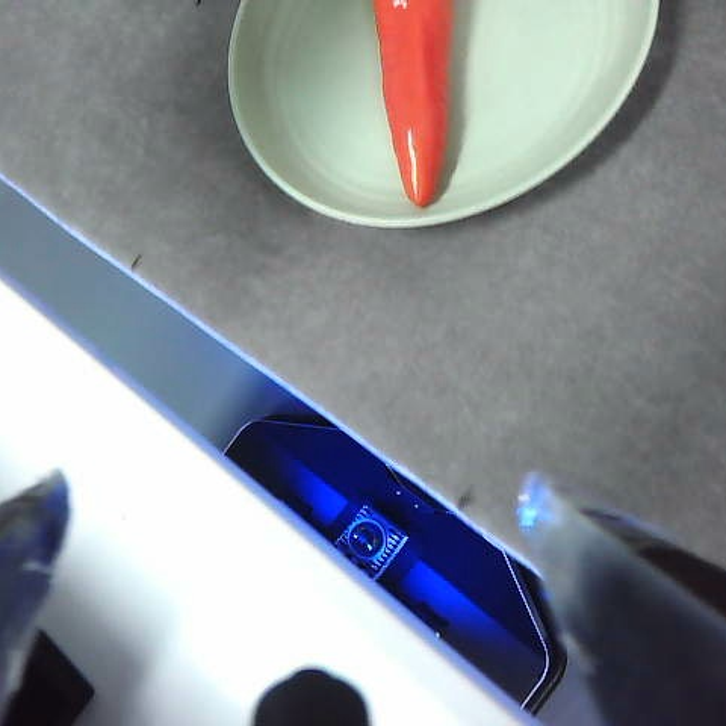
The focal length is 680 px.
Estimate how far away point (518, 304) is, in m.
0.306
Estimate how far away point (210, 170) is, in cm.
37.2
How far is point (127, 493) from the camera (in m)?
0.361
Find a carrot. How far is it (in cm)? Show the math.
Position in the image: (416, 89)
Opposite edges: (386, 103), (448, 103)
Span in pixels = 448 - 386 = 62 px
Actual span ~ 2.8 cm
Depth = focal length * actual span / span in pixels = 680 * 2.8 / 62 = 30.7 cm
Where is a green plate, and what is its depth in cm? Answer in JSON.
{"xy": [306, 105], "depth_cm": 35.8}
